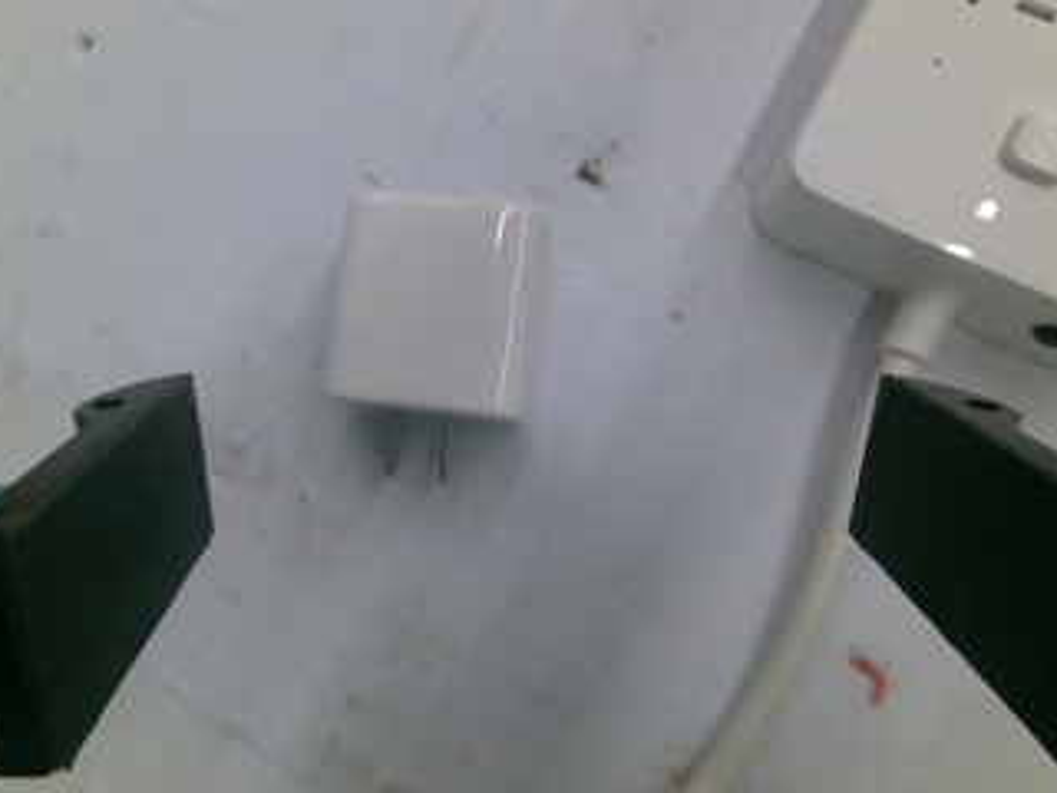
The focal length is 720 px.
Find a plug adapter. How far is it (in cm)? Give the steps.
Position in the image: (444, 269)
Endpoints: (334, 322), (537, 348)
Apparent span = √((537 − 334)² + (348 − 322)²) = 205 px
Actual span ≈ 4.5 cm
Depth = focal length × actual span / apparent span = 720 × 4.5 / 205 = 15.8 cm
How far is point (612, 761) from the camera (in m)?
0.17
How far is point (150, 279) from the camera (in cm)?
19.9
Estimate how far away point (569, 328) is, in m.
0.18
